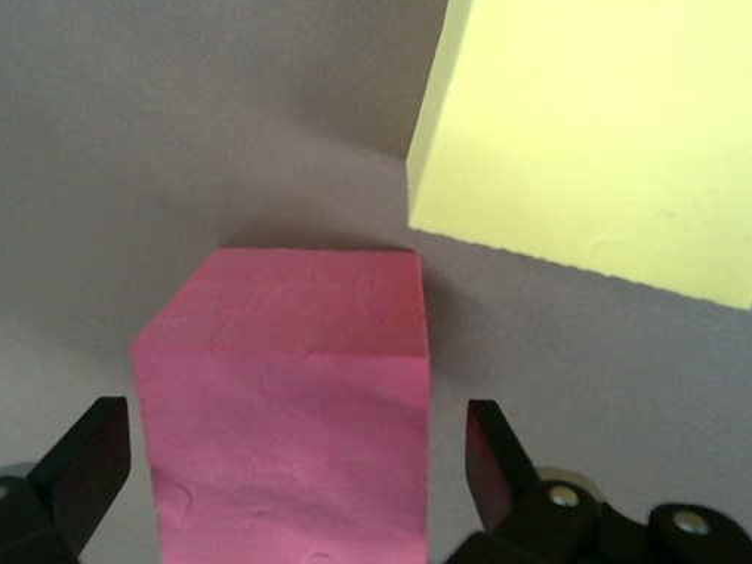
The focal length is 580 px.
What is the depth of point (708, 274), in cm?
9.6
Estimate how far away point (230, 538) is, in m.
0.12
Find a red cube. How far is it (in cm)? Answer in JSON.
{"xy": [284, 424], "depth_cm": 11.4}
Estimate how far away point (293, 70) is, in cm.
15.3
